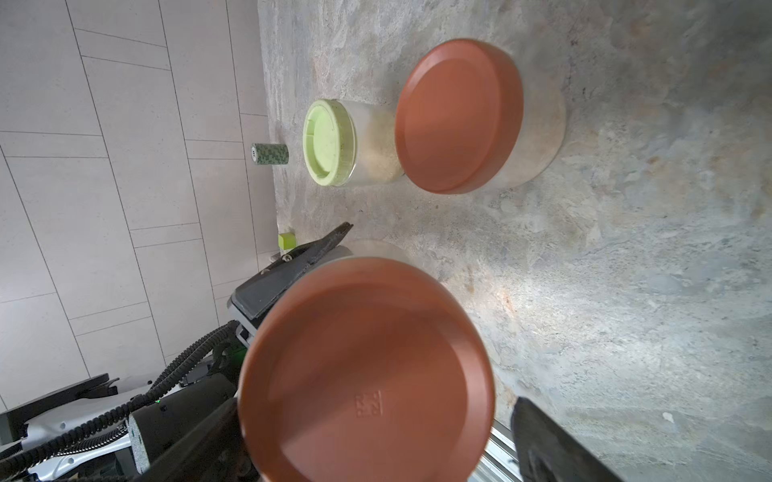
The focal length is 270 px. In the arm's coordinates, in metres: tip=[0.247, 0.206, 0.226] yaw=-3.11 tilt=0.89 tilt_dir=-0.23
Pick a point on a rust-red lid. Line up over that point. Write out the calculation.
Rust-red lid: pixel (367, 376)
Spot straight below the gripper: (375, 409)
Gap right in the image ≈ 0.002 m
Gap up in the image ≈ 0.017 m
Image right, in the arm's axes = (cos(yaw), sin(yaw)) = (cos(-3.11), sin(-3.11)) = (-1.000, -0.032)
Image up, in the arm's axes = (-sin(yaw), cos(yaw)) = (0.032, -1.000)
Move = gap right * image right + gap up * image up = 0.002 * (-1.000, -0.032) + 0.017 * (0.032, -1.000) = (-0.001, -0.017) m
New position = tip + move = (0.247, 0.206) + (-0.001, -0.017) = (0.246, 0.189) m
Length of the move = sqrt((-0.001)^2 + (-0.017)^2) = 0.017 m
Lined up already (within 0.02 m)? 0.017 < 0.02, so yes
